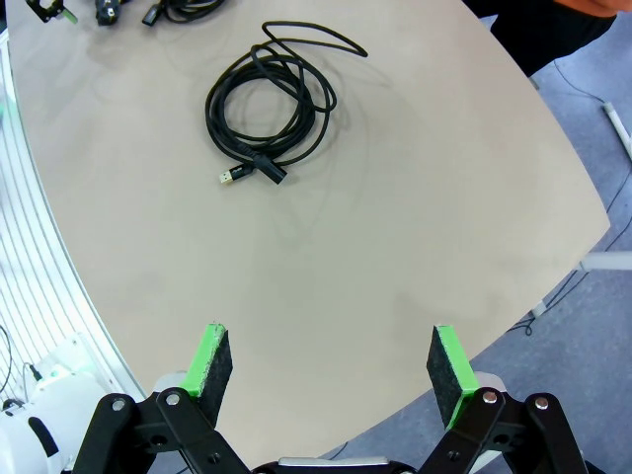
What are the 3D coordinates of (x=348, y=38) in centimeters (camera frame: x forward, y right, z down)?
(37.1, 3.7, -24.4)

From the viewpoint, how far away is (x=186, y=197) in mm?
365

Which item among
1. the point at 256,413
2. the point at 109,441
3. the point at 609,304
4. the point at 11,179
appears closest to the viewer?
the point at 109,441

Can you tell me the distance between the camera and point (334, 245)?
14.27 inches

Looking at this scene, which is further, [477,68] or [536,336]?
[536,336]

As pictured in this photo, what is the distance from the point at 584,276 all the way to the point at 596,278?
0.087 m

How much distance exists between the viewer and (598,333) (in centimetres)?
122.6

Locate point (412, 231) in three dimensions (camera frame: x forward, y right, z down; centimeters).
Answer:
(36.2, 9.9, -1.6)

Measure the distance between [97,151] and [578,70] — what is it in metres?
1.943

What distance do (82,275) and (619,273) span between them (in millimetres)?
1899

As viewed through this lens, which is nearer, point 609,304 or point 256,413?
point 256,413

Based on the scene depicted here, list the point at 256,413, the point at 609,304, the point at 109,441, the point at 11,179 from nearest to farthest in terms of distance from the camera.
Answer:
the point at 109,441
the point at 256,413
the point at 11,179
the point at 609,304

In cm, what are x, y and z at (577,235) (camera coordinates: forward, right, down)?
(36.0, 32.1, -1.4)

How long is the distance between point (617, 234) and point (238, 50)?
1719mm

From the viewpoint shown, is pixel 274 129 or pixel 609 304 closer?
pixel 274 129

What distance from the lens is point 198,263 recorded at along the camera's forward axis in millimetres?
362

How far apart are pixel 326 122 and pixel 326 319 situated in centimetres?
20.0

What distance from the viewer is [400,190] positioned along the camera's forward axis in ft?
1.194

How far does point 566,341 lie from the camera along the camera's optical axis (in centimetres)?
123.1

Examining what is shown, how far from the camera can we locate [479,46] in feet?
1.209

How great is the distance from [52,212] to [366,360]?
1.369 feet

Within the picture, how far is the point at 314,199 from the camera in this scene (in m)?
0.364

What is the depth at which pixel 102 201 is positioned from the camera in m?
0.365
